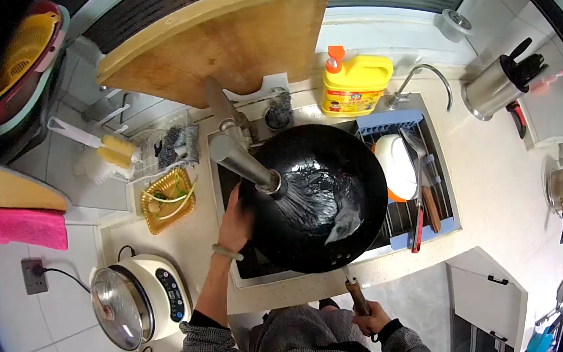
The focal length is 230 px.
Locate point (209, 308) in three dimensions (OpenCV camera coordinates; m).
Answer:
(-0.143, 0.237, 0.354)

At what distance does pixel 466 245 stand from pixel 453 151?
0.958 ft

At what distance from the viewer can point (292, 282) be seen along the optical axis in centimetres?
53.2

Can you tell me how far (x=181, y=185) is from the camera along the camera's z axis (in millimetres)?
623

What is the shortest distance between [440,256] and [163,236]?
809 mm

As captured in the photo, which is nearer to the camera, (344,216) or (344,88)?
(344,88)

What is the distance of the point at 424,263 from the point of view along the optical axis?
1.646ft

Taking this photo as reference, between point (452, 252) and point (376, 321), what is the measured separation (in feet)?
1.052

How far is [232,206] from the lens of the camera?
17.38 inches

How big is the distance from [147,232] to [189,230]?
0.528 ft

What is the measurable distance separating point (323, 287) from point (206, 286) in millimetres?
301

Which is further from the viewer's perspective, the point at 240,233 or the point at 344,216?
the point at 344,216

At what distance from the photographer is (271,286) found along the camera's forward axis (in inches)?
21.11

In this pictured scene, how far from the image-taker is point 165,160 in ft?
1.877

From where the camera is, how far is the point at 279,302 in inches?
20.79

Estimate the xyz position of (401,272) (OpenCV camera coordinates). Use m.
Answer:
(0.318, 0.256, 0.506)

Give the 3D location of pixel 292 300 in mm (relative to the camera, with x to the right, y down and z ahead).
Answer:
(21, 321, 524)

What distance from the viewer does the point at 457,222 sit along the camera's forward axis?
498 mm

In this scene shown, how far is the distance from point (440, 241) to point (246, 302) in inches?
22.51

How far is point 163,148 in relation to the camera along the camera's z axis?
582 millimetres
